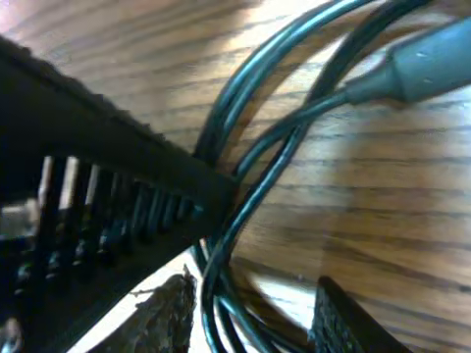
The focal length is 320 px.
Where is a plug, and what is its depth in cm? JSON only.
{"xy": [466, 52], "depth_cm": 7.2}
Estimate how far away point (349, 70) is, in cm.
8.7
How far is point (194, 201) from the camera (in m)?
0.085
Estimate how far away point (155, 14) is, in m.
0.112
